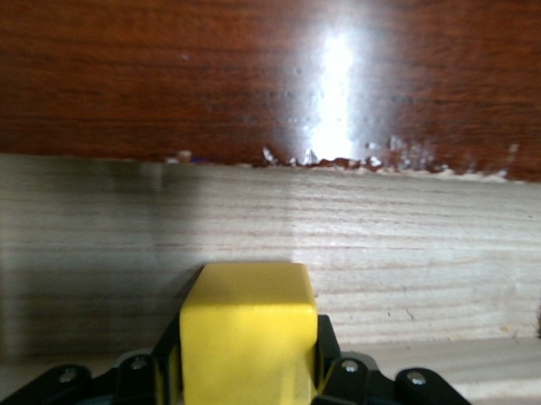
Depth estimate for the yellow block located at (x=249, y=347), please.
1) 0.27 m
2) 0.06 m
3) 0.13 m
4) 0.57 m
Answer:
3
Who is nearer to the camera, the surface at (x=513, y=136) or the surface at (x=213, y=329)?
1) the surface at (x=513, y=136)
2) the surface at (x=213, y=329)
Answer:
1
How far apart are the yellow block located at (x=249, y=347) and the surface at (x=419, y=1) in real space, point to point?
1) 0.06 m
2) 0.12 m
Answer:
2
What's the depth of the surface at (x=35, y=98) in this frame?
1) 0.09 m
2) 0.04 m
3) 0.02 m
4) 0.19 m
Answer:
1
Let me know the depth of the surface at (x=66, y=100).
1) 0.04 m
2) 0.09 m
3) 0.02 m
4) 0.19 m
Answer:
2
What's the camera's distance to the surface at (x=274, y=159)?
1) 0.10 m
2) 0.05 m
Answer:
1
